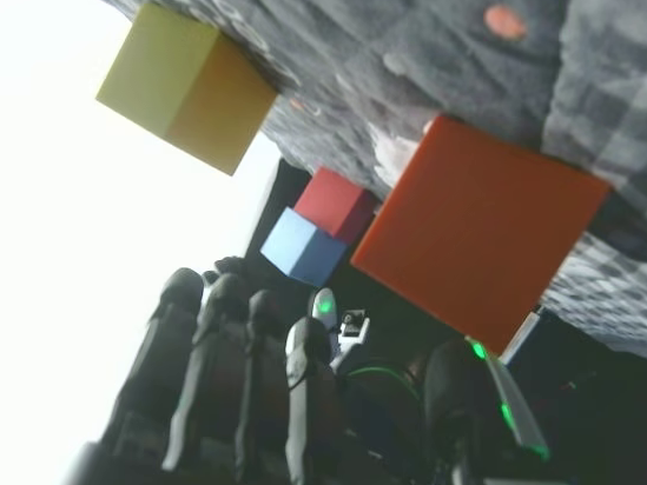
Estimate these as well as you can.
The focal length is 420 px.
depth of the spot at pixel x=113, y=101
~19.3 centimetres

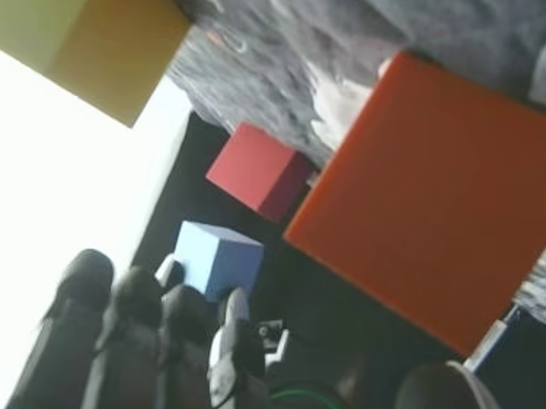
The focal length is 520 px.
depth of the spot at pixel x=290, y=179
~44.0 centimetres

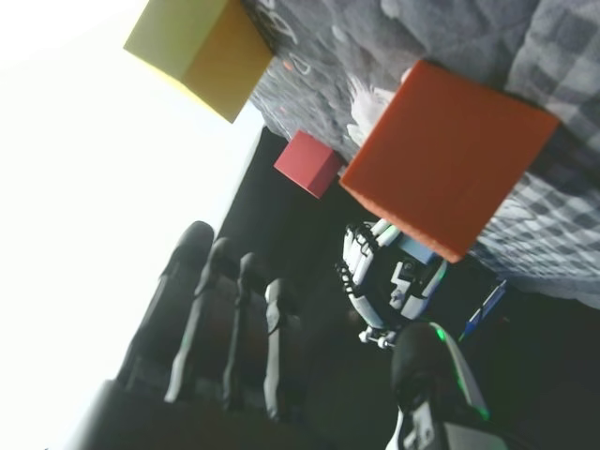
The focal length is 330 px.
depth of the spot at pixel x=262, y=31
~17.4 centimetres

